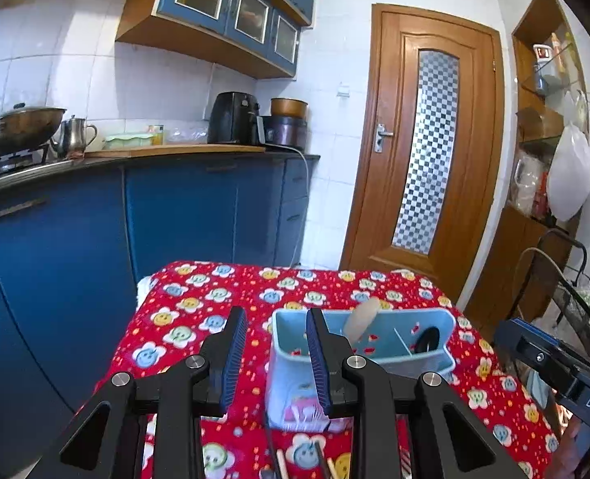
Prompt: Depth estimate for the spot at pixel (288, 173), please. (in cm) Round it.
Response: 128 centimetres

Prompt: Depth estimate for the red flowered tablecloth located at (203, 308), please. (in cm) Round it.
Response: 35 centimetres

Prompt: Depth estimate for the black spoon located at (427, 339), please. (in cm) Round it.
Response: 24 centimetres

Prompt: Depth estimate for the spot at pixel (396, 330), please. (in cm) Round it.
Response: 23 centimetres

